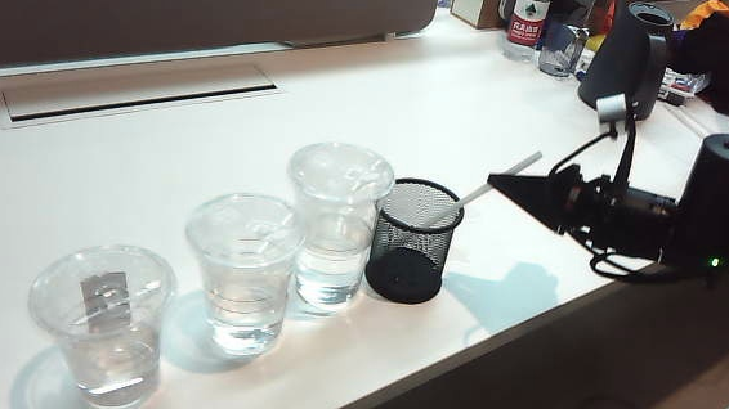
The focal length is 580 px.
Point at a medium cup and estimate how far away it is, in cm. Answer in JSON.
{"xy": [99, 300], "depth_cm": 42.3}
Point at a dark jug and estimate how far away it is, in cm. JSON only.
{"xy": [629, 63], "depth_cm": 101.2}
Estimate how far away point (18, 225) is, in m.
0.613
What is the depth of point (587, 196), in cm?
49.3
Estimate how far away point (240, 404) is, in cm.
48.3
